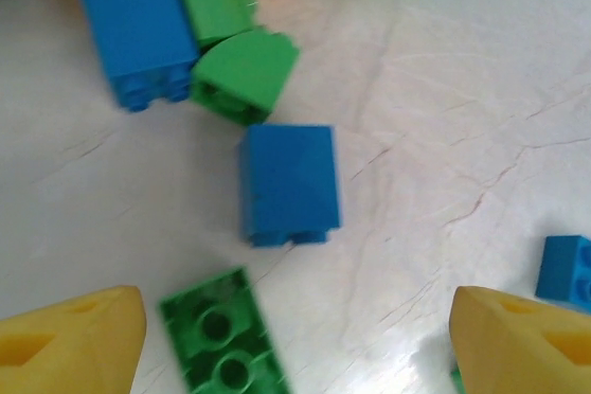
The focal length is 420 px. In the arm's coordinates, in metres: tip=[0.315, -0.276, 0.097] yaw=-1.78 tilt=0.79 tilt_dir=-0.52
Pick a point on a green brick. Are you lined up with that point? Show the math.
Green brick: at (217, 330)
Going straight down, the gripper lands at: (251, 298)
Offset right in the picture ≈ -0.011 m
Offset up in the picture ≈ -0.011 m
Picture right, in the arm's axes = (cos(yaw), sin(yaw)) = (cos(-1.78), sin(-1.78)) = (-0.208, -0.978)
Picture up, in the arm's axes = (-sin(yaw), cos(yaw)) = (0.978, -0.208)
Move = offset right × picture right + offset up × picture up = -0.011 × (-0.208, -0.978) + (-0.011) × (0.978, -0.208) = (-0.008, 0.013) m
New position = tip + move = (0.315, -0.276) + (-0.008, 0.013) = (0.307, -0.263) m
Length of the move = √((-0.008)² + 0.013²) = 0.015 m
Lined up (within 0.02 m)? 0.015 < 0.02, so yes
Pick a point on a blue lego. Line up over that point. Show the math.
Blue lego: at (146, 45)
Going straight down, the gripper lands at: (251, 298)
Offset right in the picture ≈ -0.041 m
Offset up in the picture ≈ 0.084 m
Picture right, in the arm's axes = (cos(yaw), sin(yaw)) = (cos(-1.78), sin(-1.78)) = (-0.208, -0.978)
Picture up, in the arm's axes = (-sin(yaw), cos(yaw)) = (0.978, -0.208)
Move = offset right × picture right + offset up × picture up = -0.041 × (-0.208, -0.978) + 0.084 × (0.978, -0.208) = (0.091, 0.023) m
New position = tip + move = (0.315, -0.276) + (0.091, 0.023) = (0.406, -0.253) m
Length of the move = √(0.091² + 0.023²) = 0.094 m
Lined up before the move (within 0.02 m)? 0.094 ≥ 0.02, so no
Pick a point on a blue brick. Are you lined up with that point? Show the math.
Blue brick: at (584, 278)
Going straight down, the gripper lands at: (251, 298)
Offset right in the picture ≈ 0.154 m
Offset up in the picture ≈ 0.004 m
Picture right, in the arm's axes = (cos(yaw), sin(yaw)) = (cos(-1.78), sin(-1.78)) = (-0.208, -0.978)
Picture up, in the arm's axes = (-sin(yaw), cos(yaw)) = (0.978, -0.208)
Move = offset right × picture right + offset up × picture up = 0.154 × (-0.208, -0.978) + 0.004 × (0.978, -0.208) = (-0.028, -0.151) m
New position = tip + move = (0.315, -0.276) + (-0.028, -0.151) = (0.287, -0.427) m
Length of the move = √((-0.028)² + (-0.151)²) = 0.154 m
Lined up (within 0.02 m)? 0.154 ≥ 0.02, so no
